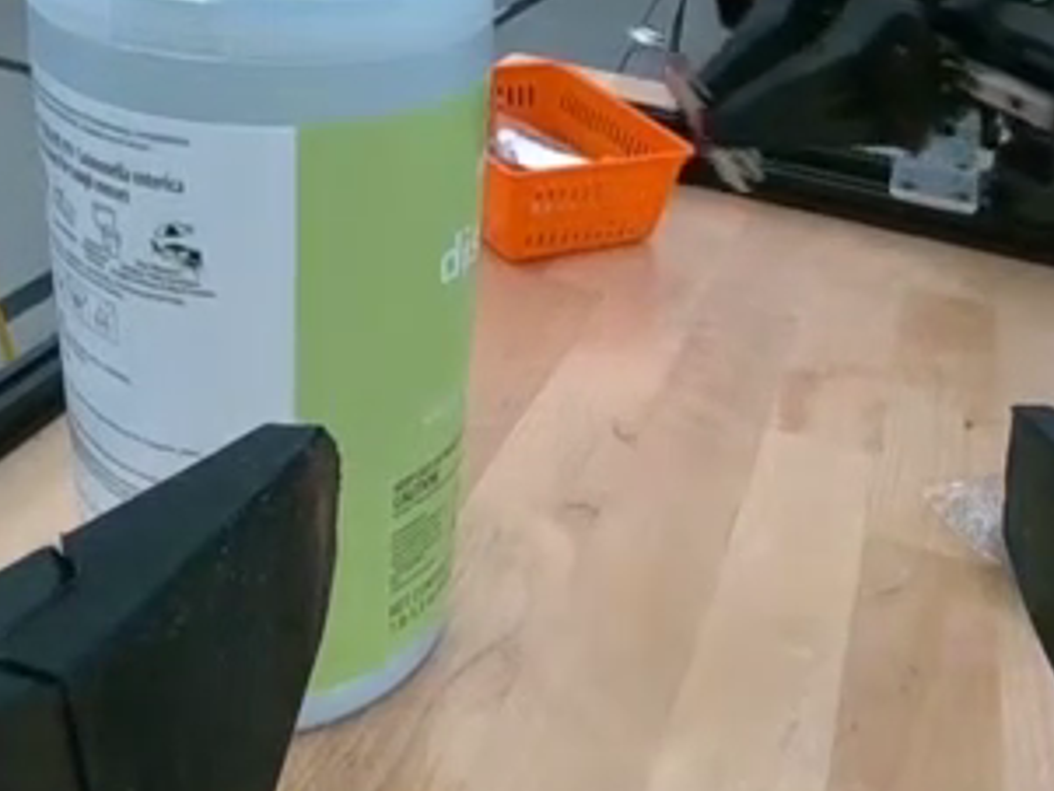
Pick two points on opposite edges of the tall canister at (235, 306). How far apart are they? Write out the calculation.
Physical size ≈ 9.9 cm
Opposite edges: (57, 306), (470, 306)
Size in pixels = 470 - 57 = 413 px
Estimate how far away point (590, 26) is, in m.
3.54
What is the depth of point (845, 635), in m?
0.37
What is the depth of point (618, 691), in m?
0.34
